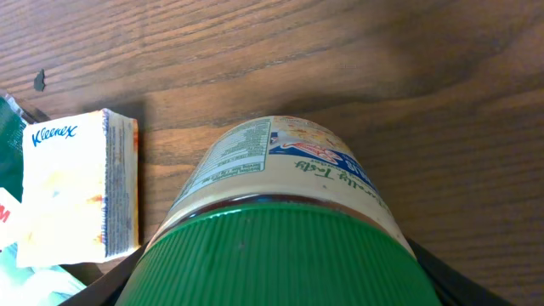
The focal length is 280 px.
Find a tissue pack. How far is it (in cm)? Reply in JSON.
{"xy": [80, 148], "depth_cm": 13.3}
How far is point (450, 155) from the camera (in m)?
0.117
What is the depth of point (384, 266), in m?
0.053
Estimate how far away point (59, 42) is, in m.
0.195
